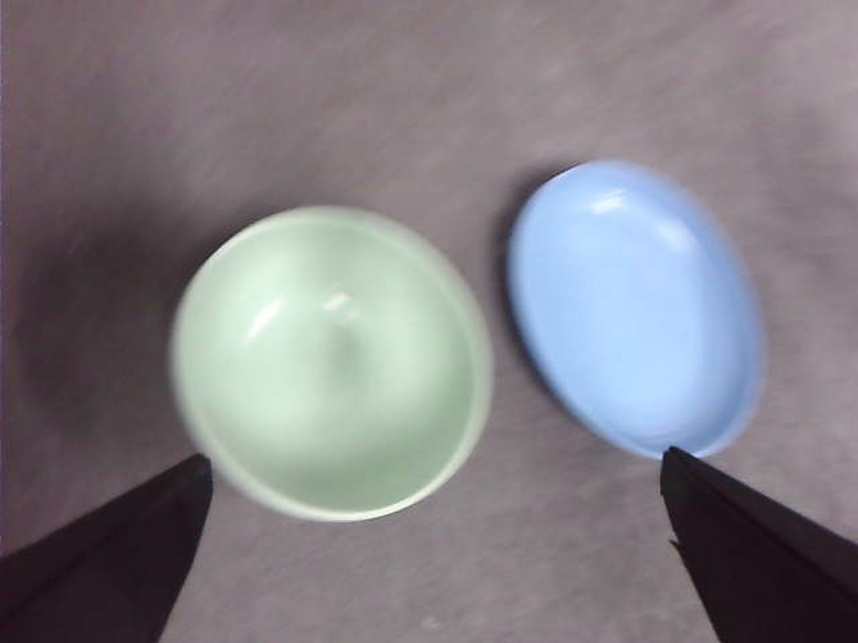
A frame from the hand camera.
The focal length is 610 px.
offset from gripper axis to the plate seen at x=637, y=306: Right: 0.135 m, down: 0.065 m.
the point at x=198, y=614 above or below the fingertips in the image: Below.
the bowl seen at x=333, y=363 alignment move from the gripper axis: Left: 0.057 m, down: 0.061 m.
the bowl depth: 0.319 m.
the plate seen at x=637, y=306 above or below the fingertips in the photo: Above.
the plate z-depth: 0.418 m.
